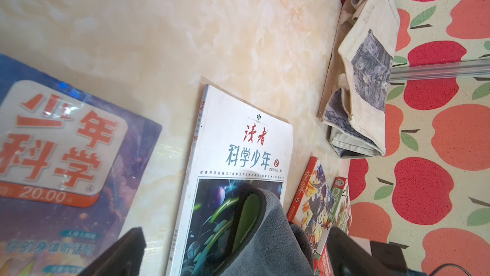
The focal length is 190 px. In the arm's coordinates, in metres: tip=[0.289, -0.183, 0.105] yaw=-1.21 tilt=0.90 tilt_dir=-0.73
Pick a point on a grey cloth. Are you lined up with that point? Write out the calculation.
Grey cloth: at (258, 255)
Going straight down, the gripper lands at: (153, 185)
Gap right in the picture: about 0.105 m
Gap up in the picture: about -0.104 m
Picture right, in the arm's axes = (cos(yaw), sin(yaw)) = (cos(-1.21), sin(-1.21)) = (0.353, -0.936)
Picture up, in the arm's axes = (-sin(yaw), cos(yaw)) = (0.936, 0.353)
Move = gap right * picture right + gap up * picture up = 0.105 * (0.353, -0.936) + (-0.104) * (0.936, 0.353) = (-0.060, -0.135) m
Goal = tip + move = (0.289, -0.183) + (-0.060, -0.135) = (0.229, -0.318) m
Distance to move = sqrt((-0.060)^2 + (-0.135)^2) = 0.148 m
Lined up (within 0.02 m)? 0.148 >= 0.02, so no
